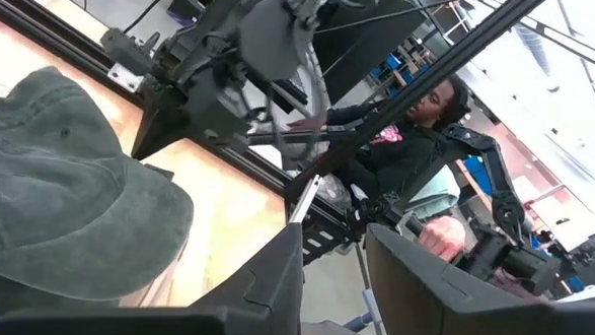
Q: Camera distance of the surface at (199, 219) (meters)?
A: about 0.548 meters
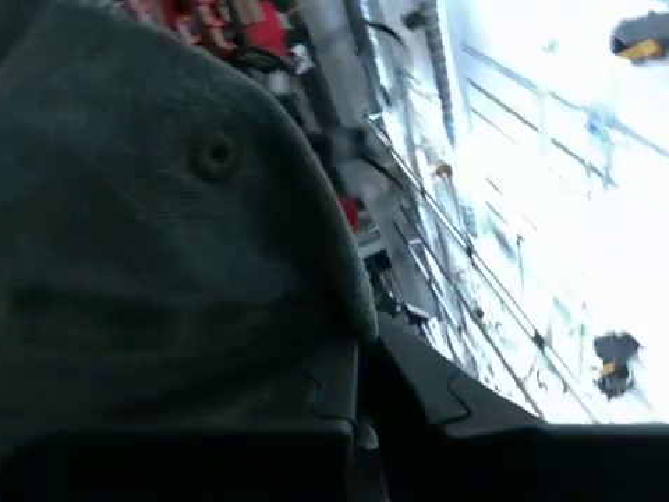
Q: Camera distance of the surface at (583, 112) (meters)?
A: about 3.043 meters
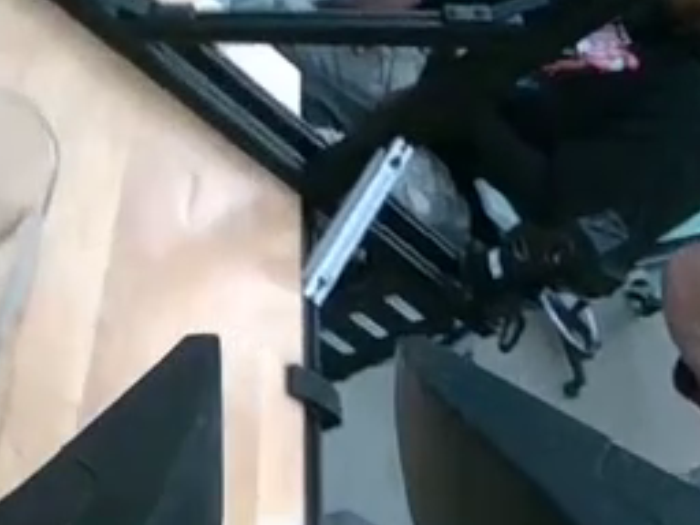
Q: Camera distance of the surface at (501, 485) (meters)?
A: about 0.077 meters
